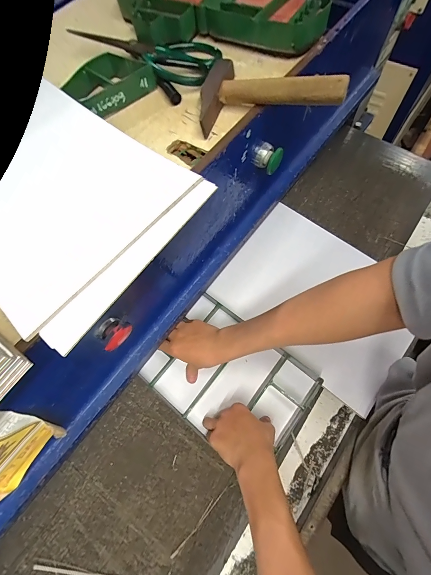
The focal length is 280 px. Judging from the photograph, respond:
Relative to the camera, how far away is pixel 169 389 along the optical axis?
515mm

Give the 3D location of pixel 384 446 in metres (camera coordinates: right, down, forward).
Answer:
(0.239, 0.226, 0.397)

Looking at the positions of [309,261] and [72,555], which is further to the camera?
[309,261]

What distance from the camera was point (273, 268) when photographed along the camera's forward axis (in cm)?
65.6

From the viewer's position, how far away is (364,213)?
658mm

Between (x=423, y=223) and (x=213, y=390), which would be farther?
(x=423, y=223)

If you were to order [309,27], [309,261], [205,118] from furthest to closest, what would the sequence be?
[309,261] → [309,27] → [205,118]

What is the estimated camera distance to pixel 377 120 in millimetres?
1396

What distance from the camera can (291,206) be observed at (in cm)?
67.3

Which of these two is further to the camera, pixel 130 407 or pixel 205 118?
pixel 130 407

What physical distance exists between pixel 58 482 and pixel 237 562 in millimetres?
328

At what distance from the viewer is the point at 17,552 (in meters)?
0.452

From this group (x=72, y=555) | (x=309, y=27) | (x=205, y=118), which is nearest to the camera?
(x=205, y=118)

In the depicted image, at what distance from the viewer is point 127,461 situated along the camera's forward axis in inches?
19.37

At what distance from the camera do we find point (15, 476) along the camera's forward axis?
1.168 feet

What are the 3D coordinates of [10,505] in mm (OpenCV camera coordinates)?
(-270, 286, 368)

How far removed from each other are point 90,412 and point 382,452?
0.421 meters

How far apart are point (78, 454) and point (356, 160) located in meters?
0.903

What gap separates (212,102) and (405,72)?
1273 millimetres

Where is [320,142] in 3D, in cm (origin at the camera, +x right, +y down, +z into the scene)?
(21.6, -29.9, 57.8)

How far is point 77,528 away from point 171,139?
61.3 cm

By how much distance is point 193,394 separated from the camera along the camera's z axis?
51.0 cm

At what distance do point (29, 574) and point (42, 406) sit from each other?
0.350 m
